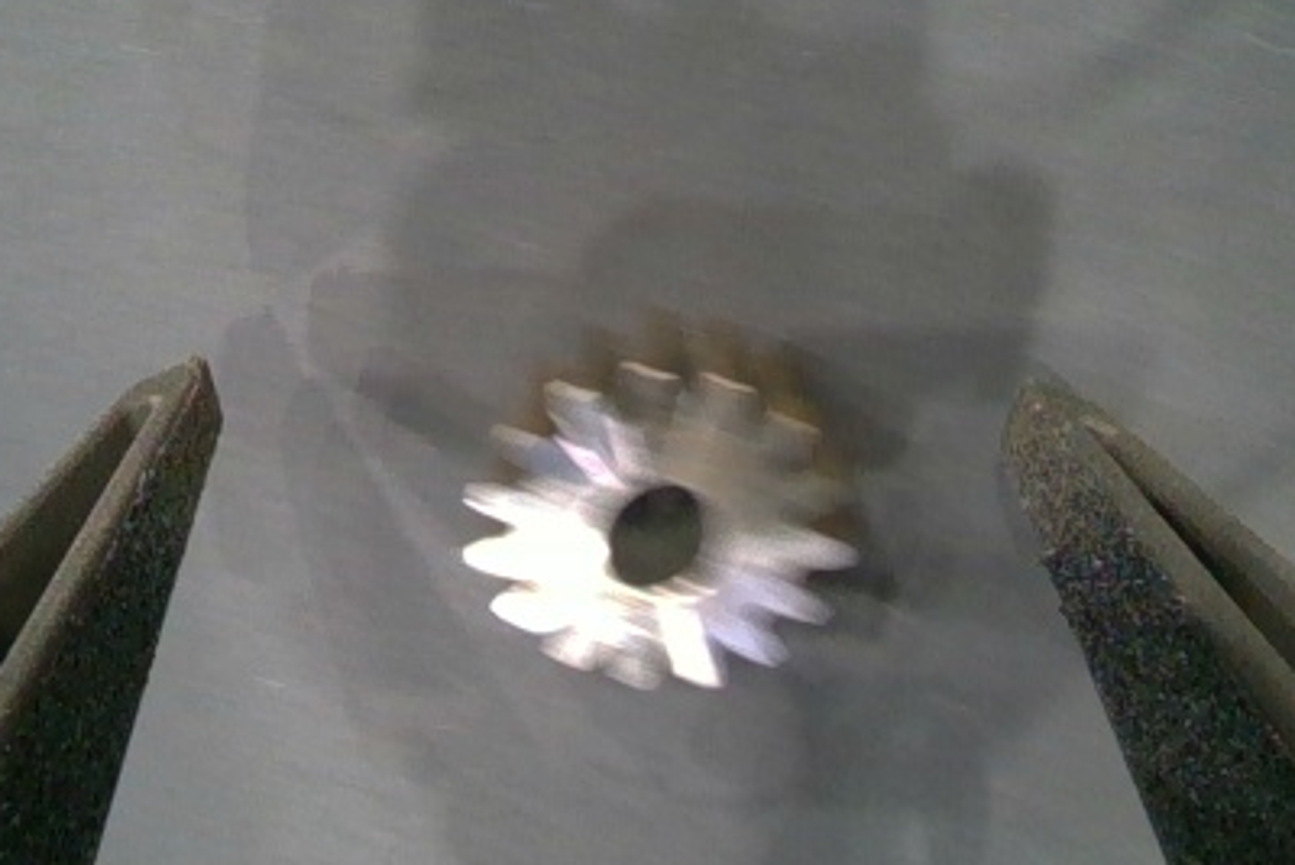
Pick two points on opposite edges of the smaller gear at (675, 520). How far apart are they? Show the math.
Real span ~ 4.1 cm
Endpoints: (500, 576), (824, 473)
Span in the image = sqrt((824 - 500)**2 + (576 - 473)**2) = 340 px
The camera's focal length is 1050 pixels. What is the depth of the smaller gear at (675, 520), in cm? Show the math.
Distance = focal length * real span / span in the image = 1050 * 4.1 / 340 = 12.7 cm
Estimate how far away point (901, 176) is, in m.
0.131
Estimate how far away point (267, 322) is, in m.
0.147
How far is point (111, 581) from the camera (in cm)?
9.4
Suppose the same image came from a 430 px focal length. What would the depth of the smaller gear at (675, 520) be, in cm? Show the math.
Distance = focal length * real span / span in the image = 430 * 4.1 / 340 = 5.2 cm
